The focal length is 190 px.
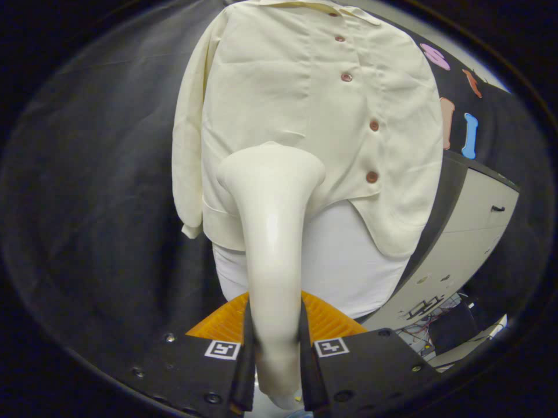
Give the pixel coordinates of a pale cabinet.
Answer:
[475, 231]

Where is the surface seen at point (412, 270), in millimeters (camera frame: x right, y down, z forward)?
(287, 146, 312)

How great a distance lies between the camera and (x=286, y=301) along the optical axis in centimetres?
10.2

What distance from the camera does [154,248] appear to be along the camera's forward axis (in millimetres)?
357

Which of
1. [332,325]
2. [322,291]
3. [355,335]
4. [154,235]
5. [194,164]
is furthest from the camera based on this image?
[154,235]

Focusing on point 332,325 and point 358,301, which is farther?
point 358,301

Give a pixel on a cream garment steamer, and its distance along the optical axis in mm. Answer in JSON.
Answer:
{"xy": [271, 231], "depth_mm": 114}

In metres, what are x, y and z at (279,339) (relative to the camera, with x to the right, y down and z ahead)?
(0.001, 0.094, 0.092)

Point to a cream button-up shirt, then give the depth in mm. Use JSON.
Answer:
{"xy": [308, 111], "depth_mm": 201}

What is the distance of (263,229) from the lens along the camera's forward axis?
11.4cm

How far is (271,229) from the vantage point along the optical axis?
0.374ft

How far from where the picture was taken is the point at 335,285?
0.301 m

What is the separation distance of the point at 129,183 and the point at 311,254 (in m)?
0.370

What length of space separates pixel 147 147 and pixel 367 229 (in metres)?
0.431

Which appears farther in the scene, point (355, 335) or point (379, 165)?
point (379, 165)

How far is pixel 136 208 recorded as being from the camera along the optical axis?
308 millimetres

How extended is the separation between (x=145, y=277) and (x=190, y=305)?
0.214m

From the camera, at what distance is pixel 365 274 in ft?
0.946

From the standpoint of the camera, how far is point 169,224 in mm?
381

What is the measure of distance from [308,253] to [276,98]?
25.0 centimetres

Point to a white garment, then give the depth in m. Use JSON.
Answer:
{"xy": [335, 261], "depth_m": 0.280}
